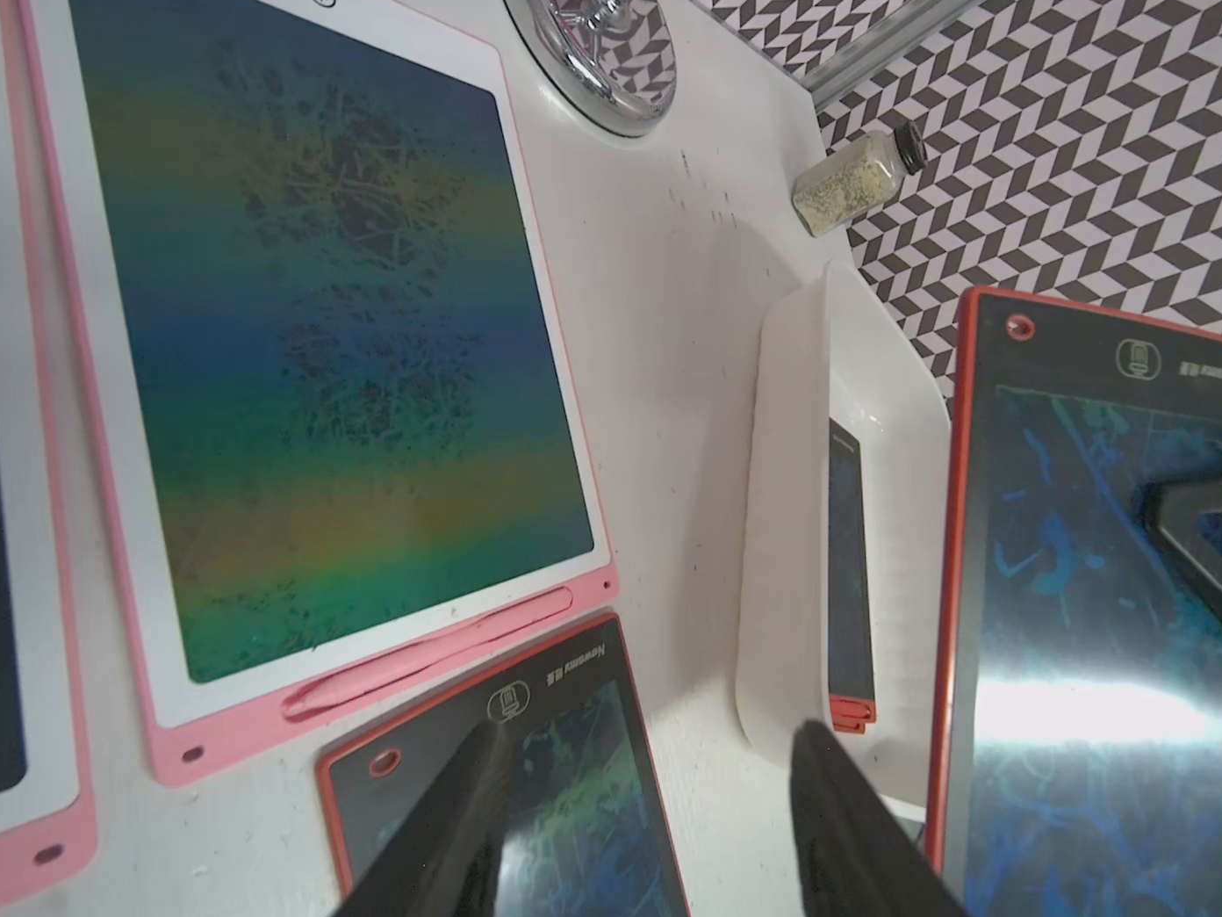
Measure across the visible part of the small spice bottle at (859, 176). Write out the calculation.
Physical size ≈ 6.2 cm
Edges: (845, 147), (875, 207)
Size in pixels = √((875 − 845)² + (207 − 147)²) = 67 px
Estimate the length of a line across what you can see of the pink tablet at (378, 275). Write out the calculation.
Physical size ≈ 19.9 cm
Edges: (77, 328), (541, 247)
Size in pixels = √((541 − 77)² + (328 − 247)²) = 471 px
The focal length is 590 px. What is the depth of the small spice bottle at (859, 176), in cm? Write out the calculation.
Distance from the camera = focal length × physical size / size in pixels = 590 × 6.2 / 67 = 54.6 cm
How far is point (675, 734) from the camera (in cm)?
31.9
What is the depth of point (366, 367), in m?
0.237
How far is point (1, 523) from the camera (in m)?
0.154
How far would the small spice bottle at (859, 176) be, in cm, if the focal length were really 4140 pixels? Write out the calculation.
Distance from the camera = focal length × physical size / size in pixels = 4140 × 6.2 / 67 = 383.1 cm
